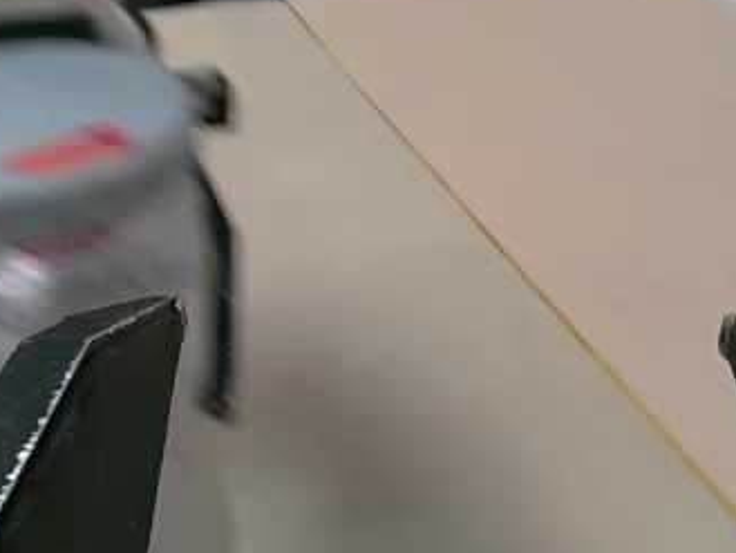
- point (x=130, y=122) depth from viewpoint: 14.6cm
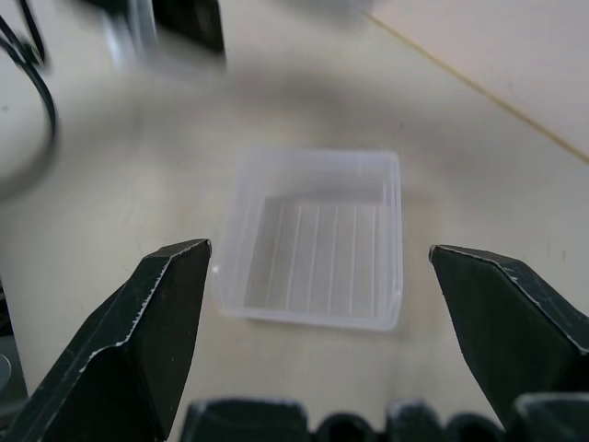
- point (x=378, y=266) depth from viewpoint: 24.4cm
